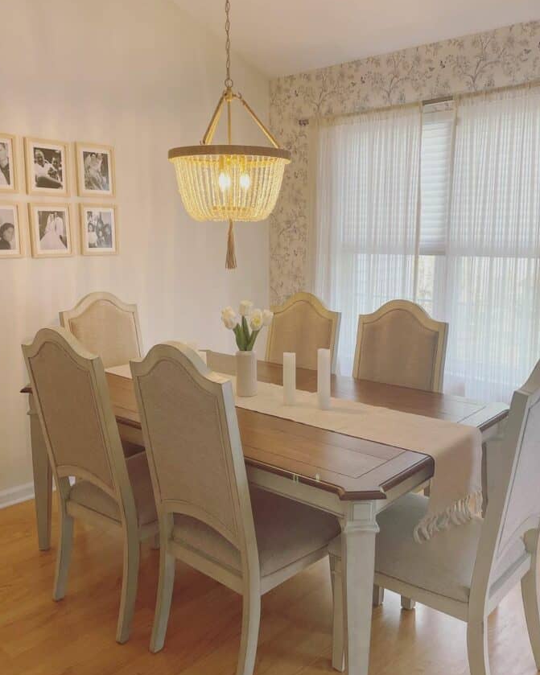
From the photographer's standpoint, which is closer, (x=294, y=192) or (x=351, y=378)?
(x=351, y=378)

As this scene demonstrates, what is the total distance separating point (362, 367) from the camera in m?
3.03

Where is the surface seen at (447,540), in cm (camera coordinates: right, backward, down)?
(55, -193, 63)

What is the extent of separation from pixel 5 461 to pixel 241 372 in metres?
1.62

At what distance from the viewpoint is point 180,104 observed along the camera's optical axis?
154 inches

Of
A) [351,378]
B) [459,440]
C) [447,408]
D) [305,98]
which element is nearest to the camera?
[459,440]

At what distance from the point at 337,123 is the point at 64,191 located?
1.79 m

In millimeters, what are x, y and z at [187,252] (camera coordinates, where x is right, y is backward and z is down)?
(-538, -4081, -560)

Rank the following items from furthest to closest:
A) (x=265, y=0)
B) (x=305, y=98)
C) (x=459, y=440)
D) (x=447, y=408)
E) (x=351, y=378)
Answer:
1. (x=305, y=98)
2. (x=265, y=0)
3. (x=351, y=378)
4. (x=447, y=408)
5. (x=459, y=440)

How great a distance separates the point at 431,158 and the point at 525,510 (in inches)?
94.2

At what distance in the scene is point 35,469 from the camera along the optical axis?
2856 mm

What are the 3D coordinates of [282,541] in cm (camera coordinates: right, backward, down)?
(4, -196, 64)

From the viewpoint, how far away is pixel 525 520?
73.1 inches

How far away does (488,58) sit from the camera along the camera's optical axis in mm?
3311

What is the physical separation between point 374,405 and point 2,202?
2.14 metres

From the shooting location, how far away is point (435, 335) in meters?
2.80

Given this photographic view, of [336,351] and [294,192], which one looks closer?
[336,351]

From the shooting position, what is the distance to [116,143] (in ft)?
11.9

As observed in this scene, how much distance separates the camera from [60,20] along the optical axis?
3.29m

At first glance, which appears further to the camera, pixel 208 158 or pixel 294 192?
pixel 294 192

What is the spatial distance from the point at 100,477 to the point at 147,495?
20 cm

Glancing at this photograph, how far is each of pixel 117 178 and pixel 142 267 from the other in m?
0.55

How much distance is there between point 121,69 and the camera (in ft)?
11.8
